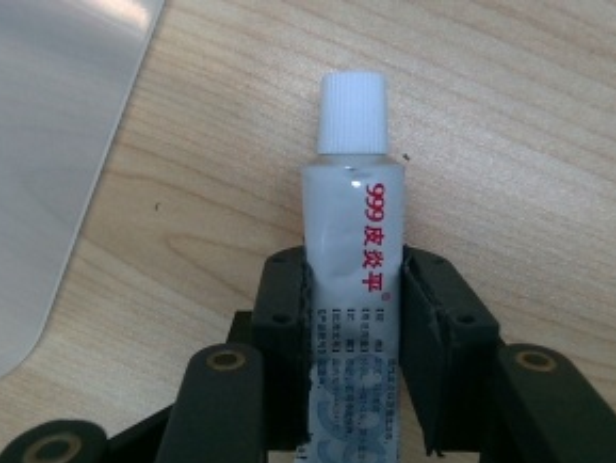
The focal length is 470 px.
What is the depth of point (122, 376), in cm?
12.1
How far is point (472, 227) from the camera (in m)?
0.112
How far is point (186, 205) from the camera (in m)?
0.115
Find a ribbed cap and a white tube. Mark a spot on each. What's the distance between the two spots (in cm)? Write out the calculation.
Ribbed cap: pixel (354, 103), depth ≈ 8.1 cm
White tube: pixel (348, 461), depth ≈ 8.6 cm
Gap across the image ≈ 6.5 cm
Depth gap = 8.6 - 8.1 = 0.5 cm
Total distance = √(gap across the image² + depth gap²) = √(6.5² + 0.5²) = 6.5 cm
